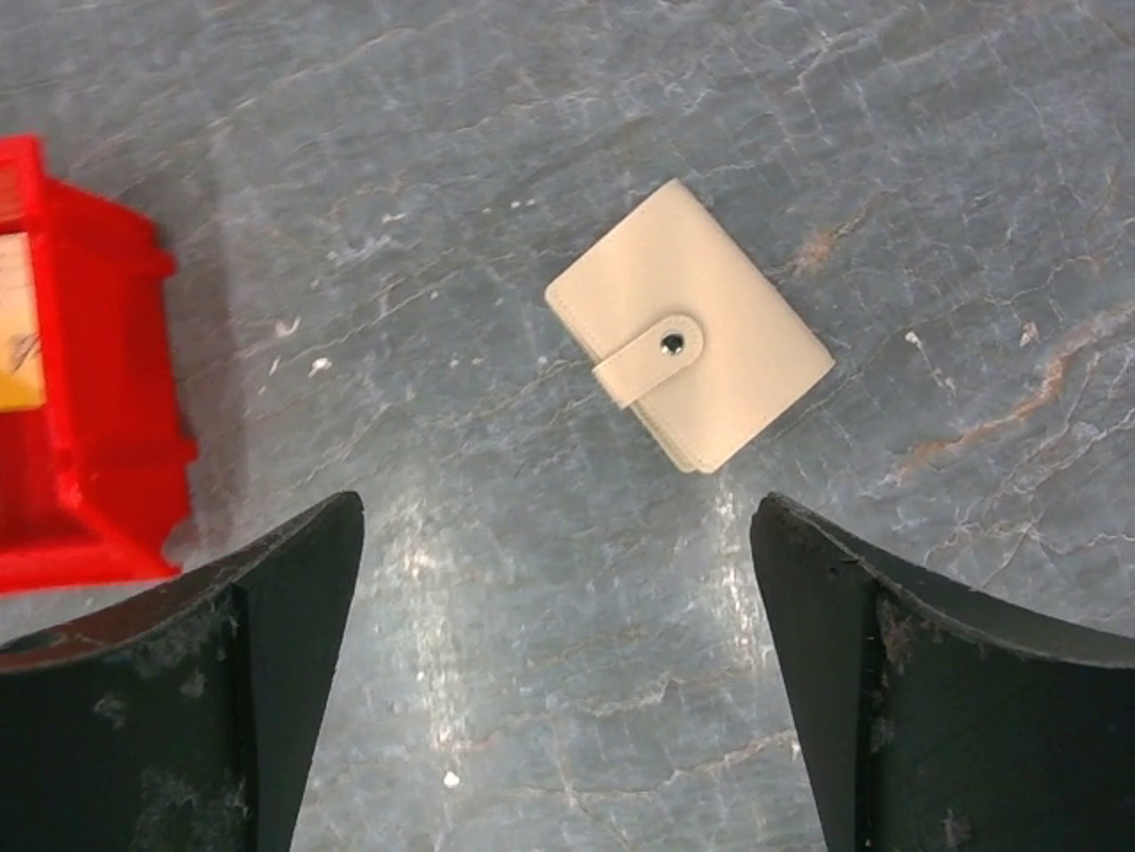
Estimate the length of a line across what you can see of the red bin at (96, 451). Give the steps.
Actual span ≈ 16.5 cm
Edges: (97, 197), (97, 583)
Span in pixels = 583 - 197 = 386 px
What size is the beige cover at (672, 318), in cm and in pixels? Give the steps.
Actual span ≈ 10.3 cm
Edges: (602, 238), (765, 425)
Span in pixels = √((765 - 602)² + (425 - 238)²) = 248 px
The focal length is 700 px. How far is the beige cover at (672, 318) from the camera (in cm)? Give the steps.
Distance from the camera = focal length · actual span / span in pixels = 700 · 10.3 / 248 = 29.1 cm
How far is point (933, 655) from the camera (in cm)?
7.8
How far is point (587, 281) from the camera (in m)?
0.293
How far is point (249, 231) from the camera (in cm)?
33.0
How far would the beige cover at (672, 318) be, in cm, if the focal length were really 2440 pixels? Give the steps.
Distance from the camera = focal length · actual span / span in pixels = 2440 · 10.3 / 248 = 101.3 cm
